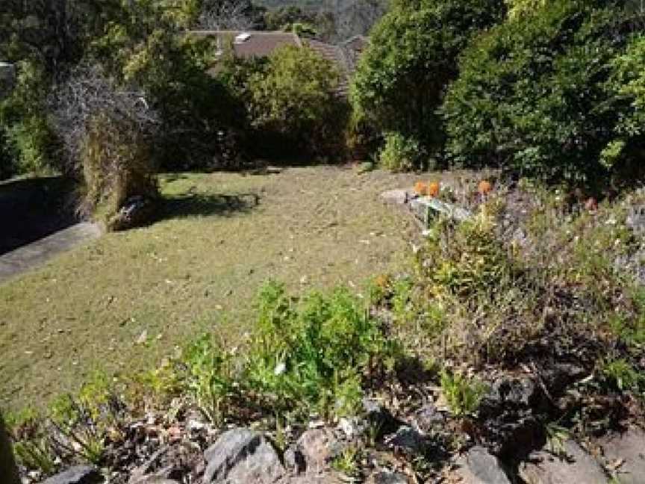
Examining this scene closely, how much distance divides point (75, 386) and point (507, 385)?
3118 mm

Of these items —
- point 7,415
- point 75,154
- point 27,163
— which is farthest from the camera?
point 27,163

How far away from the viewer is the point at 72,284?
6848mm

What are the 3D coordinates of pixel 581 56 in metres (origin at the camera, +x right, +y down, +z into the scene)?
(2.77, -1.99, 7.10)

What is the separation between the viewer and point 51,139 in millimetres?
11633

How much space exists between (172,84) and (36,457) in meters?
9.35

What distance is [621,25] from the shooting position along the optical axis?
7457 millimetres

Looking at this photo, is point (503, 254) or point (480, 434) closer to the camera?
point (480, 434)

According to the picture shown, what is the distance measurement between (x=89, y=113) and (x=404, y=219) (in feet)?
14.5

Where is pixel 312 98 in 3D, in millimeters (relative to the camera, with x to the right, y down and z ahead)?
(-176, -2492, 11562)

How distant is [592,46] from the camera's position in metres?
7.14

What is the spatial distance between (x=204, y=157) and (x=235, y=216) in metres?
3.58

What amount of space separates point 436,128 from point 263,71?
13.5 feet

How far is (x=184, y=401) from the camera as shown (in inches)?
128

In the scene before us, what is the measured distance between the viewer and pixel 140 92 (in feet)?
31.6

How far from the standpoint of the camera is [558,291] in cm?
391

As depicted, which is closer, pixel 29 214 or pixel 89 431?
pixel 89 431

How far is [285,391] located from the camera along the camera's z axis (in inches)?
124

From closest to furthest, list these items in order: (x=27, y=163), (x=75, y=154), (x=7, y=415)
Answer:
(x=7, y=415)
(x=75, y=154)
(x=27, y=163)

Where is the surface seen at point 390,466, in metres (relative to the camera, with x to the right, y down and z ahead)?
(0.29, 0.97, 2.86)

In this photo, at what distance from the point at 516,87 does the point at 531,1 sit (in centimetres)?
128

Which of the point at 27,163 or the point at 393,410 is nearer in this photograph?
the point at 393,410

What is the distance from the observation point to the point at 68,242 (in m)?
8.38
